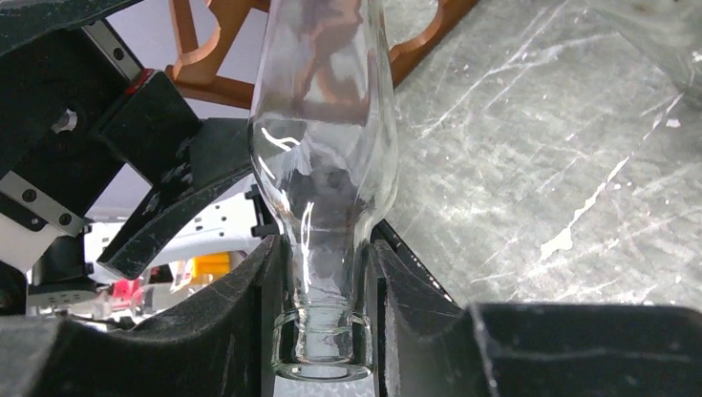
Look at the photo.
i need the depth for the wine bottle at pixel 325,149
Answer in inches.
Around 5.5 inches.

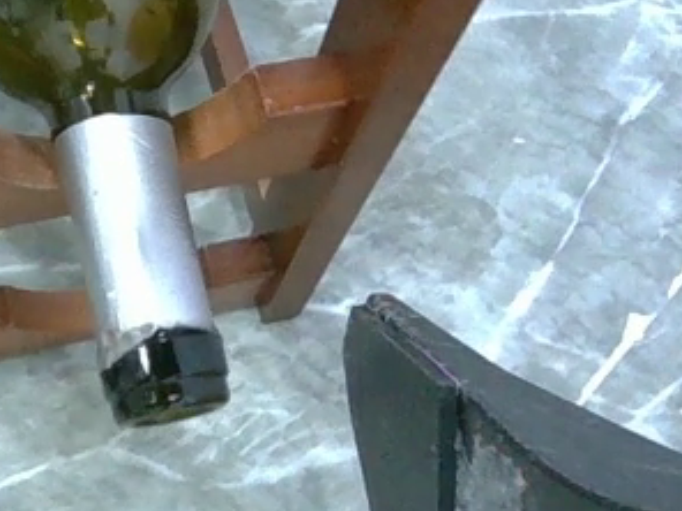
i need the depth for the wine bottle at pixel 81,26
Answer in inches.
Around 8.7 inches.

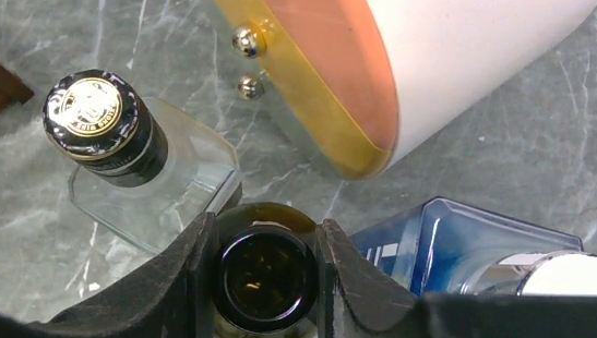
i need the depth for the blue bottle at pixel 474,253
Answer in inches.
Around 5.3 inches.

